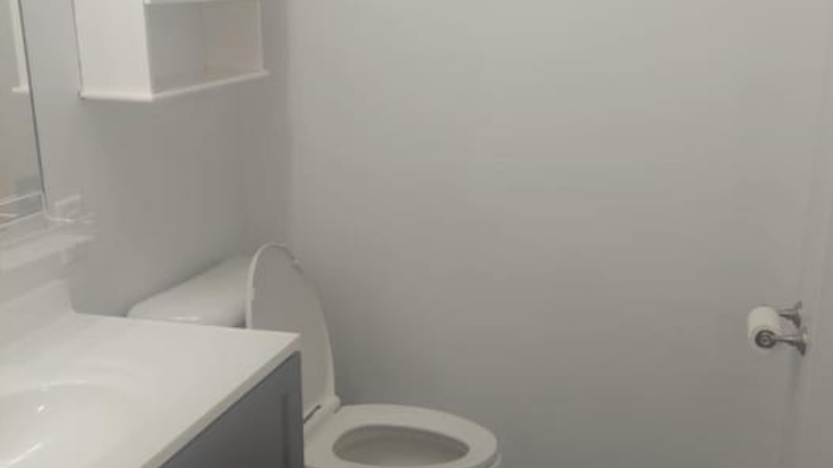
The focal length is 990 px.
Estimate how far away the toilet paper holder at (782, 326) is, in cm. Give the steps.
Edges: (748, 330), (808, 330)
Physical size ≈ 13.1 cm
Size in the image = 808 − 748 = 60 px
Distance = focal length × physical size ÷ size in the image = 990 × 13.1 ÷ 60 = 216.2 cm
